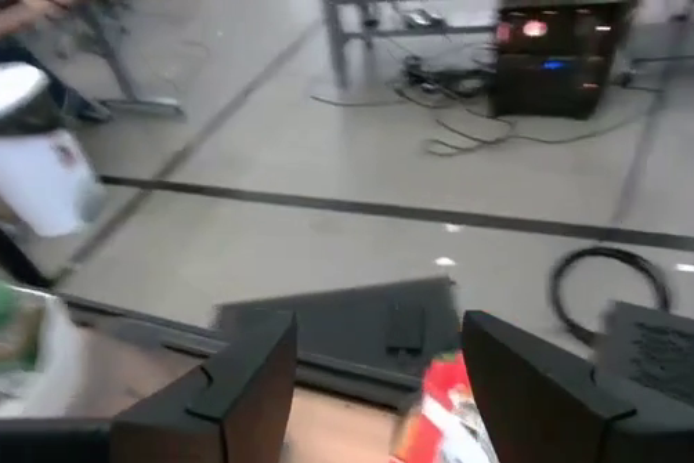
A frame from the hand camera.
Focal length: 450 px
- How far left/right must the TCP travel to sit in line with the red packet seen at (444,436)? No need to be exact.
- right by 27 millimetres
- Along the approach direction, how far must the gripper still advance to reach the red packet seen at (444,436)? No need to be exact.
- 26 millimetres
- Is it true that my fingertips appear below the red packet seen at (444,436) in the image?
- no
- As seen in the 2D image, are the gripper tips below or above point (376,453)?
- above
